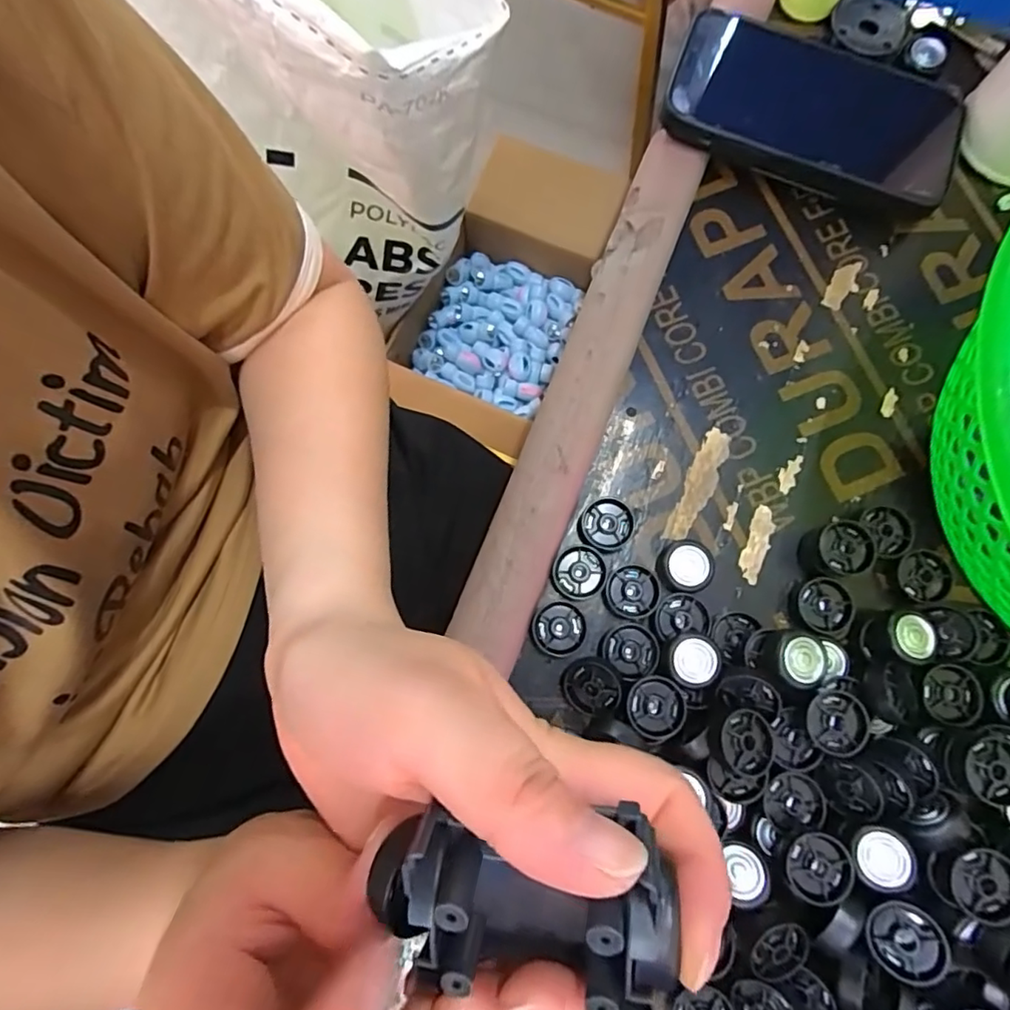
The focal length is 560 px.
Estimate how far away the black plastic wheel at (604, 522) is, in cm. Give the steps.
Edges: (576, 526), (633, 526)
Physical span ≈ 2.7 cm
Span in pixels = 633 - 576 = 57 px
Depth = focal length × physical span / span in pixels = 560 × 2.7 / 57 = 26.5 cm
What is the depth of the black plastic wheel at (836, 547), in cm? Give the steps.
Edges: (798, 547), (876, 548)
Physical span ≈ 3.5 cm
Span in pixels = √((876 - 798)² + (548 - 547)²) = 78 px
Depth = focal length × physical span / span in pixels = 560 × 3.5 / 78 = 25.1 cm
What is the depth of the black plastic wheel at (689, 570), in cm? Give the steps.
Edges: (657, 566), (714, 566)
Physical span ≈ 2.6 cm
Span in pixels = 714 - 657 = 57 px
Depth = focal length × physical span / span in pixels = 560 × 2.6 / 57 = 25.5 cm
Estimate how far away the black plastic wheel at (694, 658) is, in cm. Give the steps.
Edges: (694, 634), (694, 690)
Physical span ≈ 2.4 cm
Span in pixels = 690 - 634 = 56 px
Depth = focal length × physical span / span in pixels = 560 × 2.4 / 56 = 24.0 cm
